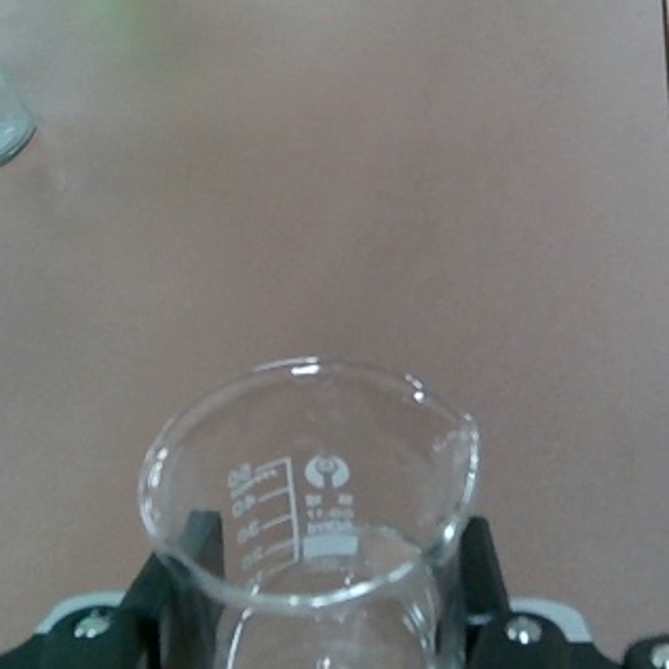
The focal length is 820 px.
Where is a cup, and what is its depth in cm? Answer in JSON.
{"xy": [334, 471], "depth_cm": 16.7}
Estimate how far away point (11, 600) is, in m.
0.300
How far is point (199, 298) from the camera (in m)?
0.389
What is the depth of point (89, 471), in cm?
33.3
